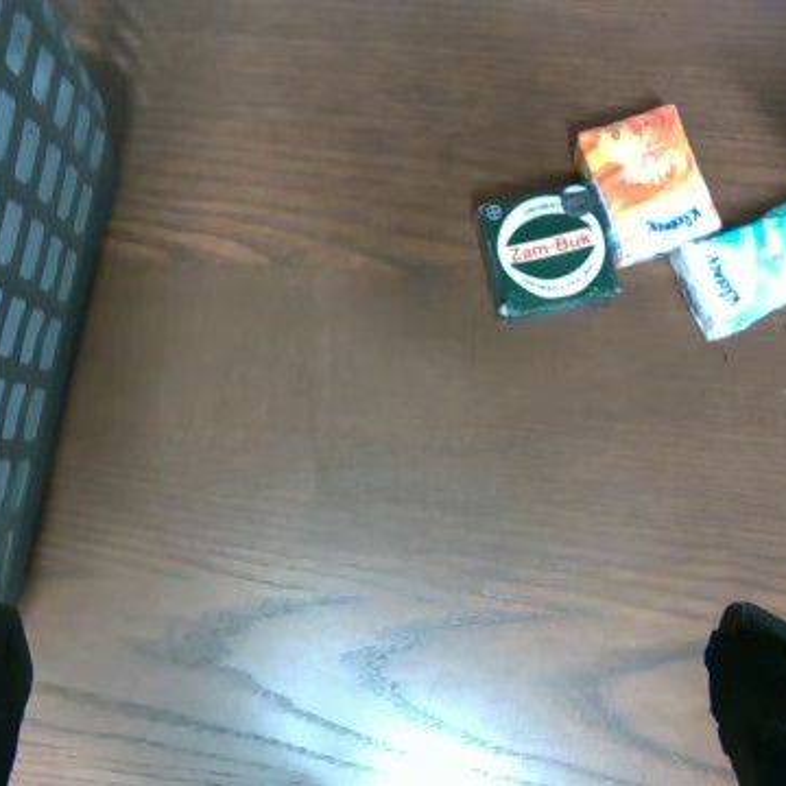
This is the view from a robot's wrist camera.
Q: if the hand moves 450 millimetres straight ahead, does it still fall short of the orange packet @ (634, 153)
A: No.
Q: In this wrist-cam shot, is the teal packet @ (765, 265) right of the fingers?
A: Yes.
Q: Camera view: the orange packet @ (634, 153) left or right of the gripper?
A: From what I can see, right.
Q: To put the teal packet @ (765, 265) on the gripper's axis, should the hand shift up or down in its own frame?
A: It's down.
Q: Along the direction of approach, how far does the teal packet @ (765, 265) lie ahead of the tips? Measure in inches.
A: The teal packet @ (765, 265) is 10.9 inches ahead.
